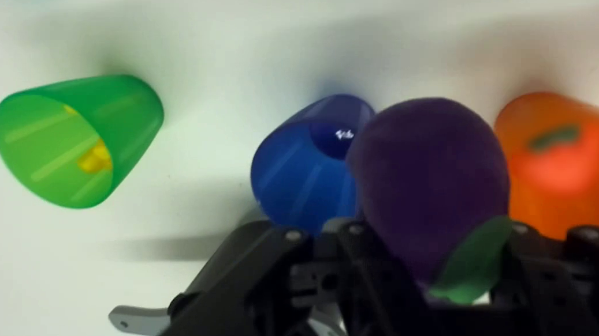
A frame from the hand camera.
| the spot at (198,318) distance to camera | 3.7 in |
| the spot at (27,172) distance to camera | 11.1 in |
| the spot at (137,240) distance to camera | 15.6 in |
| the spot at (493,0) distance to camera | 9.0 in |
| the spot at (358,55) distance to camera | 10.4 in |
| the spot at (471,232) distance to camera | 4.8 in |
